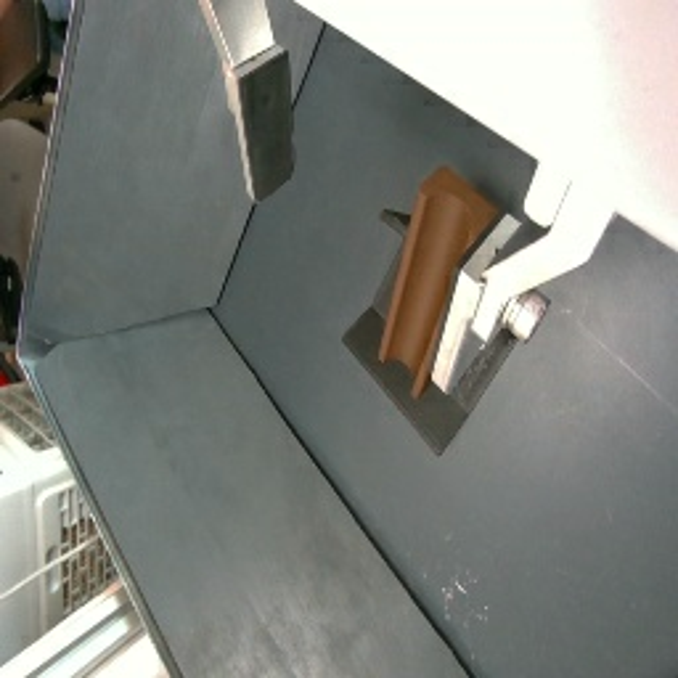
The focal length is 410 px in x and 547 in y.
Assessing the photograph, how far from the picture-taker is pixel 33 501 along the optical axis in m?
0.835

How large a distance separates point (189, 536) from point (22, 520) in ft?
2.031

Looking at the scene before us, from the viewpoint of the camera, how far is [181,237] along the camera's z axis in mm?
484

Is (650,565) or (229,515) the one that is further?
(229,515)

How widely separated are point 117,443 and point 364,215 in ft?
1.117

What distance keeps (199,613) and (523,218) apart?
0.408 metres

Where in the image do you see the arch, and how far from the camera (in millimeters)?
[427, 271], 300 millimeters

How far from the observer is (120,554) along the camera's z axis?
43.6 centimetres

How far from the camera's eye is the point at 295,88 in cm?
42.9

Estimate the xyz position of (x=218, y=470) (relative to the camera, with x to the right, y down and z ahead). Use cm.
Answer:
(-12.6, 11.0, 46.2)

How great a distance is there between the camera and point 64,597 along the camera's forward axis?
0.904m

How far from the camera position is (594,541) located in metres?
0.328

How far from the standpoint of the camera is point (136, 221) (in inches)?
18.56

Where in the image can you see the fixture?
(478, 353)

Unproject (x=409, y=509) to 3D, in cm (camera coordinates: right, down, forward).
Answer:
(7.8, 12.9, 41.3)

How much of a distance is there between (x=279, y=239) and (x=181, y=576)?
28.8 cm

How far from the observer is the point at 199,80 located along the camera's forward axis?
0.418 metres

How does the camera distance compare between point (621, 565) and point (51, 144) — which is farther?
point (51, 144)

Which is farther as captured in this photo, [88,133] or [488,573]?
[88,133]
